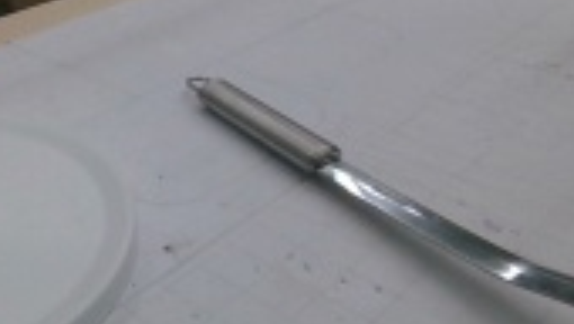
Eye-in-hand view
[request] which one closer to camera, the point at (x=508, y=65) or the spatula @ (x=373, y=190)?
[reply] The spatula @ (x=373, y=190)
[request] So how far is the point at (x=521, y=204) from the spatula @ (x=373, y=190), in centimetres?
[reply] Roughly 7.2 centimetres
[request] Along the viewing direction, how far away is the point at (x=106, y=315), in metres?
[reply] Roughly 0.270 metres
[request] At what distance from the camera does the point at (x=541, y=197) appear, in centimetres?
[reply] Roughly 36.7 centimetres
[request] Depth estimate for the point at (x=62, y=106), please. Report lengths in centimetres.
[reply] Roughly 41.7 centimetres
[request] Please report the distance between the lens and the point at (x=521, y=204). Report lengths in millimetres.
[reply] Roughly 360 millimetres
